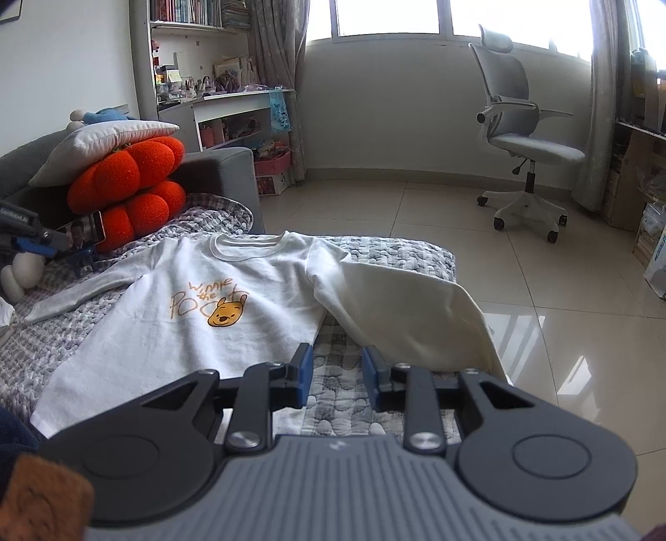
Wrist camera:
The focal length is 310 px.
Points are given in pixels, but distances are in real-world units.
The direct distance between the spot at pixel (x=323, y=293) and the spot at pixel (x=316, y=186) works out to seventy-seven inches.
From where the picture was taken, the spot at pixel (x=255, y=484) is about two inches away.
The distance of the spot at pixel (x=306, y=161) from the spot at pixel (x=255, y=484) is about ninety-six inches.
Relative to the camera, the spot at pixel (x=344, y=275) sits at a depth of fifteen inches.
